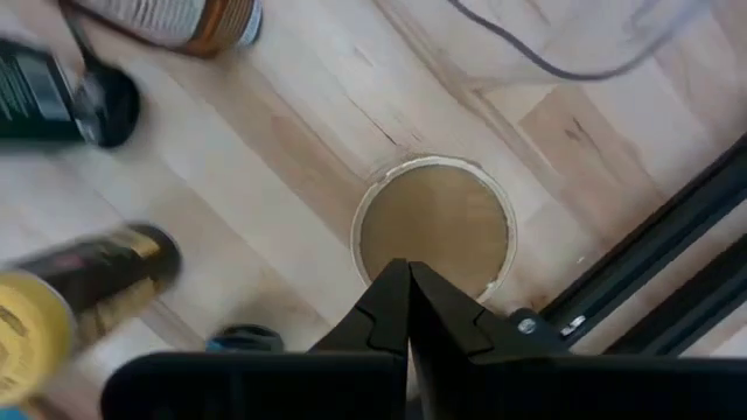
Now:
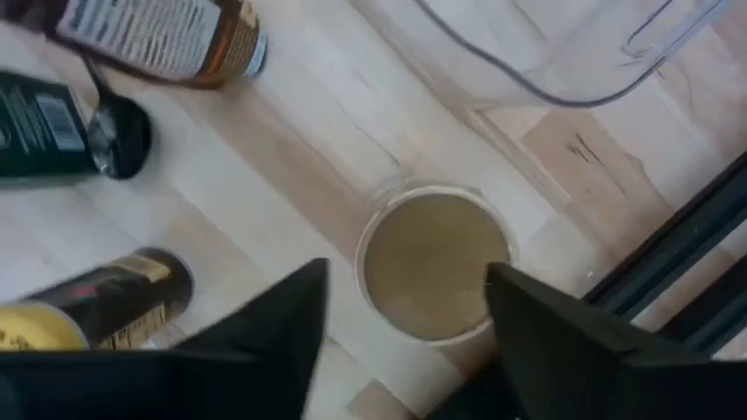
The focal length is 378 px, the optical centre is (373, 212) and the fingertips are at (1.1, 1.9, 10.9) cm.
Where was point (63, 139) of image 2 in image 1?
[45, 103]
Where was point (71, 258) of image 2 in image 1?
[53, 230]
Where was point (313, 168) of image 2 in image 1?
[308, 146]
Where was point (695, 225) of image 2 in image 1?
[684, 214]
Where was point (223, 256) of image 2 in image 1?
[213, 233]
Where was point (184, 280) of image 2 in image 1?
[171, 256]
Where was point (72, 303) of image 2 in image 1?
[57, 273]
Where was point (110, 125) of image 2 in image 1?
[96, 93]
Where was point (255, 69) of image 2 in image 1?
[250, 38]
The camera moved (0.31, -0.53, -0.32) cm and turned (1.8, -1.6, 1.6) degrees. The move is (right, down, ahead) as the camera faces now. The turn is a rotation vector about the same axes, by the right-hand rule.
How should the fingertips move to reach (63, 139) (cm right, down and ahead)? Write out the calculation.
In image 1: (45, 103)
Lens distortion: small, but the point shifts too little to triangulate reliably
Depth by eye ≈ 20.7 cm
Right of the camera ≈ -17.2 cm
Down from the camera ≈ -4.0 cm
From the fingertips = (right, down, depth) - fingertips = (-17.2, -4.0, 20.7) - (1.1, 1.9, 10.9) = (-18.3, -5.9, 9.8) cm
Would the fingertips close on that exact spot? no
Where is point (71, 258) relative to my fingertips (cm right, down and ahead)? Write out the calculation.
In image 1: (53, 230)
Lens distortion: small
Corrected for the turn = (53, 230) rotated by (-1.8, 1.6, -1.6) degrees = (71, 250)
Shift in y = 250 - 258 = -8 px, too small to triangulate
Depth by eye ≈ 23.9 cm
Right of the camera ≈ -19.3 cm
Down from the camera ≈ 3.0 cm
From the fingertips = (right, down, depth) - fingertips = (-19.3, 3.0, 23.9) - (1.1, 1.9, 10.9) = (-20.4, 1.1, 13.0) cm
Would the fingertips close on that exact spot? no
